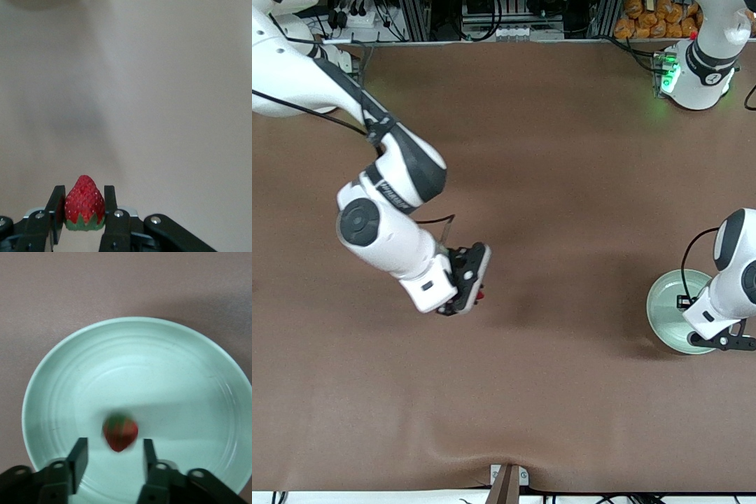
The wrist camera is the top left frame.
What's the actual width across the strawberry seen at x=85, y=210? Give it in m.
0.026 metres
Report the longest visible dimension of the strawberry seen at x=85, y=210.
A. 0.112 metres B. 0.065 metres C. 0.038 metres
C.
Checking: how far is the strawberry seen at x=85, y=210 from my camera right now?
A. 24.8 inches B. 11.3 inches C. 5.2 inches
C.
